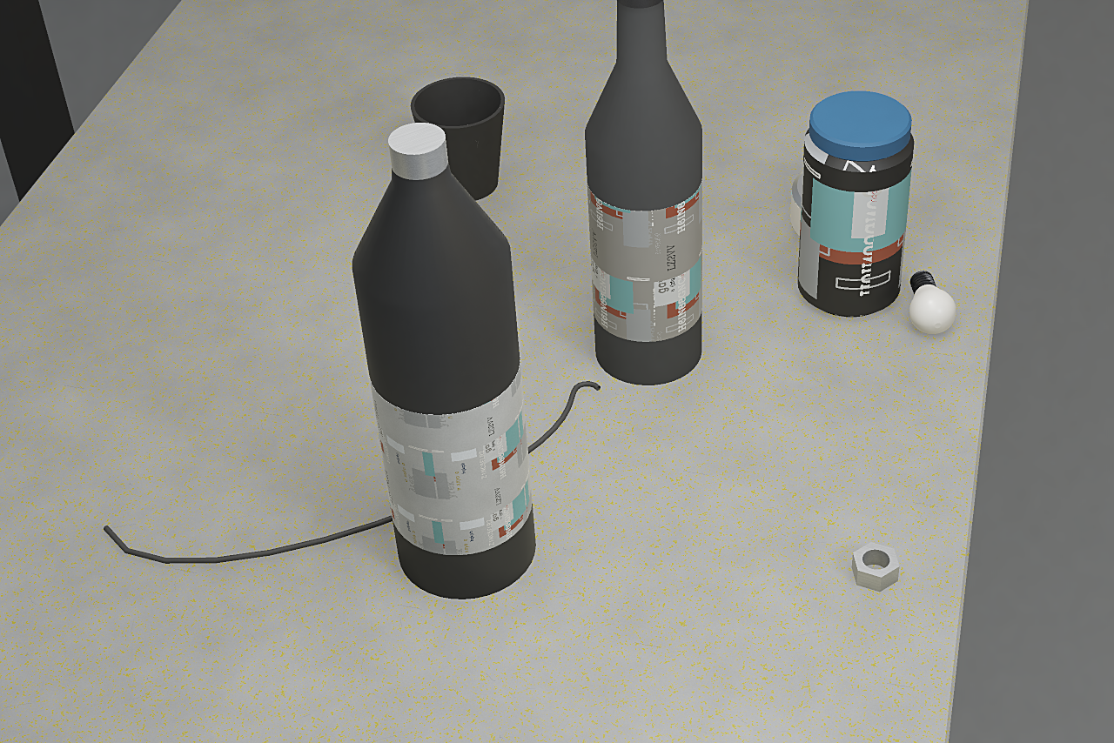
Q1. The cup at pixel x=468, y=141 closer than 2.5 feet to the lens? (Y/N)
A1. N

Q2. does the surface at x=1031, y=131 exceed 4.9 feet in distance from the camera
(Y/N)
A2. Y

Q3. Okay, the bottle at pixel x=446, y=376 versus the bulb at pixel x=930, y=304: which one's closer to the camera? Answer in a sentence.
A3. The bottle sits closer.

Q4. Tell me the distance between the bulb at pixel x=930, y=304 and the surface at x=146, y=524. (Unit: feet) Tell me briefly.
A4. Somewhere around 1.8 feet.

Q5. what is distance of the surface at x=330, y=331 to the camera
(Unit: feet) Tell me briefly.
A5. Close to 4.3 feet.

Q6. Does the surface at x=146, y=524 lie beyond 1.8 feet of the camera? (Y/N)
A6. Y

